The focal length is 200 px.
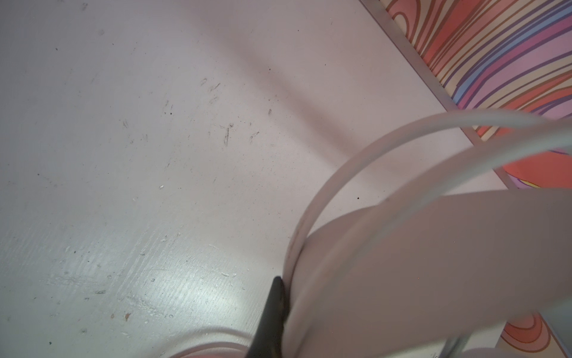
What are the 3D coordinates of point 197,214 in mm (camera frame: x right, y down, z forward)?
(-95, 37, 211)

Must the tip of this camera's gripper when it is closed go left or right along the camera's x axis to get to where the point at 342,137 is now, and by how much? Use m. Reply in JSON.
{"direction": "right", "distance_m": 0.072}

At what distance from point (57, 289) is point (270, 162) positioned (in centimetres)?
22.2

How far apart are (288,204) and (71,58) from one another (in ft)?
0.750

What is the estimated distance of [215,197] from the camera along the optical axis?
21.5 cm

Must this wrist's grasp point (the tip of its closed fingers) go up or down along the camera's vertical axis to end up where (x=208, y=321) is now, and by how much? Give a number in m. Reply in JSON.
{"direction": "down", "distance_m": 0.107}

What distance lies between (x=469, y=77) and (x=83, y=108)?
1.540 feet

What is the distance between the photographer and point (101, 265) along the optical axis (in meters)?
0.188

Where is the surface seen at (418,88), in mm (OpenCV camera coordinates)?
(191, -120, 292)

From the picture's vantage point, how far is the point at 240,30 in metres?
0.198

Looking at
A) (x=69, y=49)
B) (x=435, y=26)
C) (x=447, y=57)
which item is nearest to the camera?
(x=69, y=49)

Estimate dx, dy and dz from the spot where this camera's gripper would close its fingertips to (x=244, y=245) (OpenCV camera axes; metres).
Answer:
(-0.049, 0.024, 0.140)

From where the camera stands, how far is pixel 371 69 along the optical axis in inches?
10.17

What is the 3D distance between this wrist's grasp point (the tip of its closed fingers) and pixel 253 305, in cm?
19.1

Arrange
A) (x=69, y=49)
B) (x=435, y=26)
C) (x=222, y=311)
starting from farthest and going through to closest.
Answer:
(x=435, y=26), (x=222, y=311), (x=69, y=49)

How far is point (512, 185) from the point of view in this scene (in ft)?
1.454

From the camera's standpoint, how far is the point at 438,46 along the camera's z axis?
282mm

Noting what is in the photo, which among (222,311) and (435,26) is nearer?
(222,311)

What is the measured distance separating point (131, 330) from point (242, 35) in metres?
0.303

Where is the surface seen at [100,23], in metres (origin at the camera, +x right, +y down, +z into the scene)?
(-0.152, -0.115, 0.162)

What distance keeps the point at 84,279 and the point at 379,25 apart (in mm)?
411

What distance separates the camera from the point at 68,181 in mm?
170

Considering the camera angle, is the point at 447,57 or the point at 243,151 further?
the point at 447,57

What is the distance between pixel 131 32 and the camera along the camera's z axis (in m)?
0.169

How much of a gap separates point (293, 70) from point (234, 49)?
6.5 cm

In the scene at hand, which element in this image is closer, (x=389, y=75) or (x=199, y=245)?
(x=199, y=245)

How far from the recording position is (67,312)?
7.26 inches
